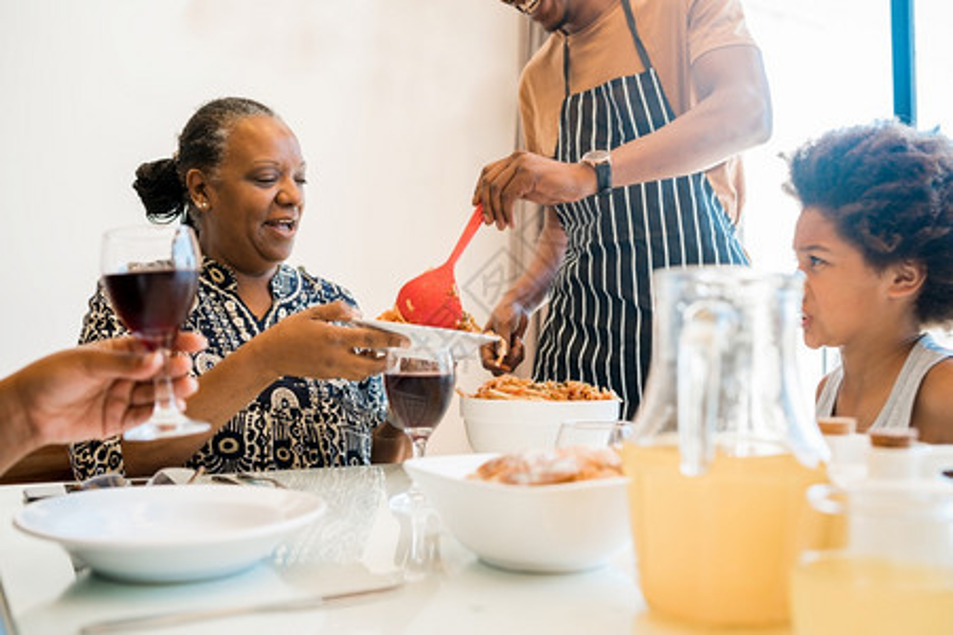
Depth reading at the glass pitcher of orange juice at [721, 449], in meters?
0.93

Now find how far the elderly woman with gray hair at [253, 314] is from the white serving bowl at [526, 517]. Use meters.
1.25

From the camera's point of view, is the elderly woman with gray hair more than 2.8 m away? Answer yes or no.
no

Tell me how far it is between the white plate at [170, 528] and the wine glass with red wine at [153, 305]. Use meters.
0.21

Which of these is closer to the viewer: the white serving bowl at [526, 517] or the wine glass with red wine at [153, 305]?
white serving bowl

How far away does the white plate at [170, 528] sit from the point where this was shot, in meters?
1.15

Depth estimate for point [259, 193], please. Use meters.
2.22

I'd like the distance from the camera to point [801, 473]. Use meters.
0.92

